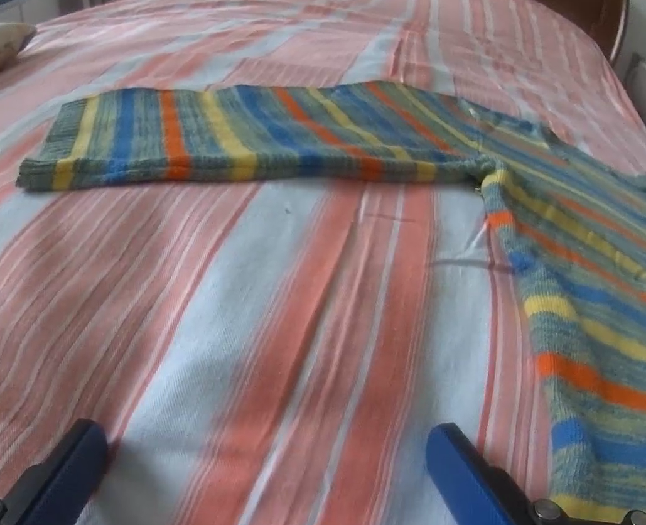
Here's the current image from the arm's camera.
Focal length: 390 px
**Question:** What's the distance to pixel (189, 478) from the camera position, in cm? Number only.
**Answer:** 8.0

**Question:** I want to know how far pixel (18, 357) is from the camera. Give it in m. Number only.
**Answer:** 0.088

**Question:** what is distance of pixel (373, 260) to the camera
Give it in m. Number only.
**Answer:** 0.144

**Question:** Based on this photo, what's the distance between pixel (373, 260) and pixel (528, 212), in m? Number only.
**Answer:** 0.102

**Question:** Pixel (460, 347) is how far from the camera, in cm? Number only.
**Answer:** 12.2

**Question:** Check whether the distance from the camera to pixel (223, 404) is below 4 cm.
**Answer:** No.

